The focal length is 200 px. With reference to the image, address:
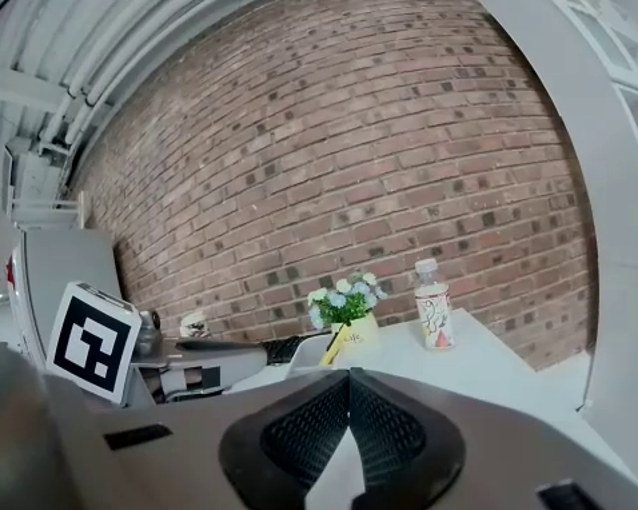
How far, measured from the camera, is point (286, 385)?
8.2 cm

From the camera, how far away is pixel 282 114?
2.122 ft

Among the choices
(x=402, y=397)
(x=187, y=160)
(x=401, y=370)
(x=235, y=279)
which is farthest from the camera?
(x=187, y=160)

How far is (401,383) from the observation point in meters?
0.07

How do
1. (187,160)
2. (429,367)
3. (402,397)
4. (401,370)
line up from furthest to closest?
1. (187,160)
2. (401,370)
3. (429,367)
4. (402,397)

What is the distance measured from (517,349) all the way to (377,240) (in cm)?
61.6

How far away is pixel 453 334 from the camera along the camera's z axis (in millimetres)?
303

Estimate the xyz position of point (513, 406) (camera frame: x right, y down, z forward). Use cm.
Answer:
(22.4, 17.8, 13.2)

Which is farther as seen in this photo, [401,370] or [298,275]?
[298,275]

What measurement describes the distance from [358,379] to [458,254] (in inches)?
22.58

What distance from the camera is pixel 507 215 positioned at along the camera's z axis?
45.1 centimetres

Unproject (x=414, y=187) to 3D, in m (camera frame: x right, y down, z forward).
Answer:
(0.272, -0.202, 0.536)

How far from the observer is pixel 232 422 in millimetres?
52

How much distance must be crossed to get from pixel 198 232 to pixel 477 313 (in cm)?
103.4

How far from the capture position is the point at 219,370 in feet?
0.51

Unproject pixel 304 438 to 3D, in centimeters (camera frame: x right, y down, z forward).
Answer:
(-0.8, 6.9, 6.0)

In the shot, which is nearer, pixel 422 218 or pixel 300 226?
pixel 422 218

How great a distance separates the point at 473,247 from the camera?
489mm

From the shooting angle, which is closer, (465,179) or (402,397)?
(402,397)

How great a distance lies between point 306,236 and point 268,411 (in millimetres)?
587

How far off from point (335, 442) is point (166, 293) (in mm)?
1065

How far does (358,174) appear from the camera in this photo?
0.58 meters

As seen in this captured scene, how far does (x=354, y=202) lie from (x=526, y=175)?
1.878 ft
